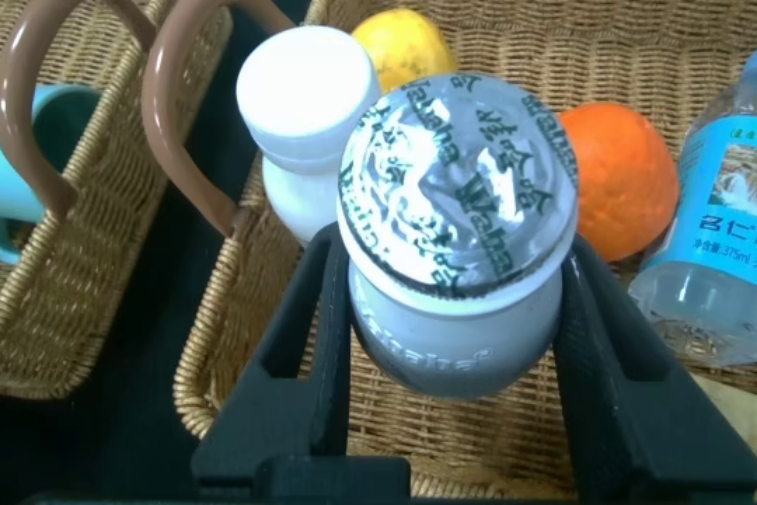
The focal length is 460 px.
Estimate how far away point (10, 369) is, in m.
0.214
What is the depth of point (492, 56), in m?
0.312
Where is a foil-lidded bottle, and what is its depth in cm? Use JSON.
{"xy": [457, 240], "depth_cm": 6.6}
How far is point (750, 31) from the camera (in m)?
0.285
